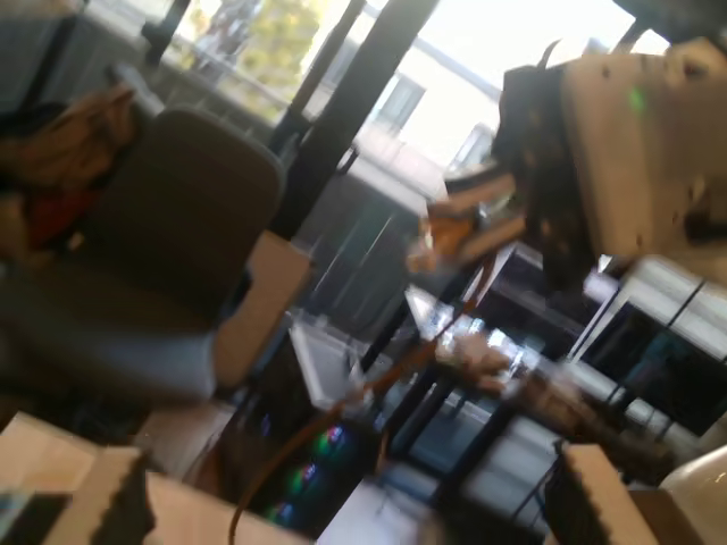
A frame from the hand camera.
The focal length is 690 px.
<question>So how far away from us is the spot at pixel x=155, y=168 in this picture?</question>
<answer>157.4 cm</answer>
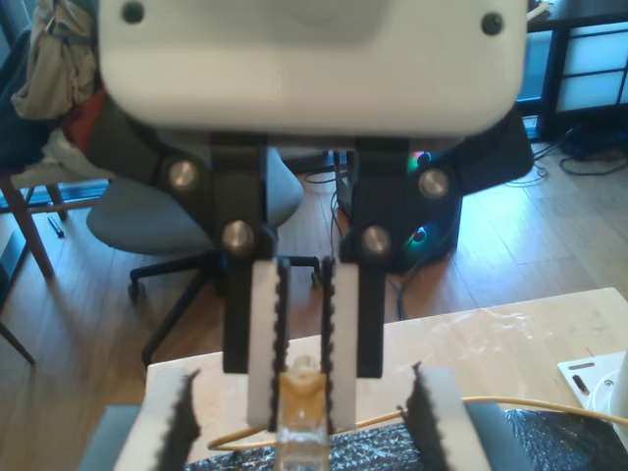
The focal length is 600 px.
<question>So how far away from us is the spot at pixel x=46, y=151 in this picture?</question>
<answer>170.6 cm</answer>
